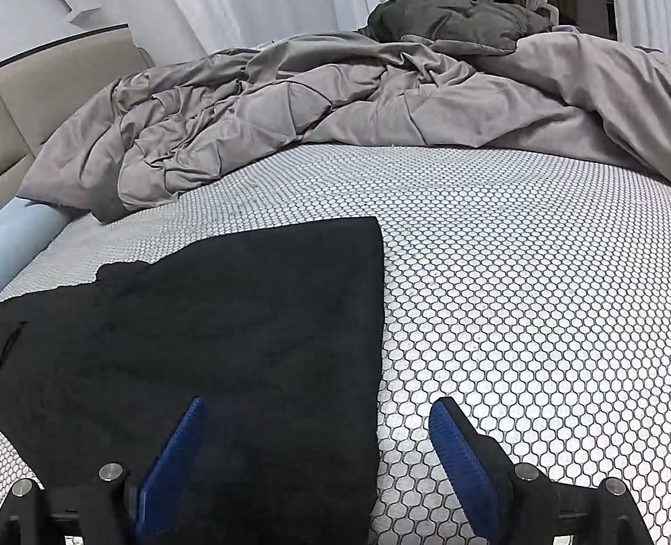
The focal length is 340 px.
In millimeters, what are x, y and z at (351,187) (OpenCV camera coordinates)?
(21, -107, 423)

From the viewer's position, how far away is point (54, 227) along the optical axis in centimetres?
66.8

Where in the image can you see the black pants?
(202, 353)

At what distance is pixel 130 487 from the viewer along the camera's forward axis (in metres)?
0.059

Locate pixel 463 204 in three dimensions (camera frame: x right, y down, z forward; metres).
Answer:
(0.132, -0.073, 0.338)

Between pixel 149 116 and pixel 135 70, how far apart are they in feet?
4.302

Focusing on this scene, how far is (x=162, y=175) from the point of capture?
579 mm

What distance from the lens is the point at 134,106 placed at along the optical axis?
70.3 cm

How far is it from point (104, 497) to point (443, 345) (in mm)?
190

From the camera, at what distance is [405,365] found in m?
0.194

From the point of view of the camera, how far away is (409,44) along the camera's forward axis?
53.0cm

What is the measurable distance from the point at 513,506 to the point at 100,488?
0.097 meters

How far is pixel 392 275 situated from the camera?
10.42 inches

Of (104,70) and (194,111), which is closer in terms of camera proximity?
(194,111)

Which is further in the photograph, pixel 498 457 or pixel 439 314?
pixel 439 314

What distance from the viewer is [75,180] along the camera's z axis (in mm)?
636

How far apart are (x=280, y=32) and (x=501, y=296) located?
6.081ft

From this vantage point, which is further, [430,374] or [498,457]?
[430,374]

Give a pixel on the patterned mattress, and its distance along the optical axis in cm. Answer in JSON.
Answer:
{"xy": [553, 292], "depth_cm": 21.1}
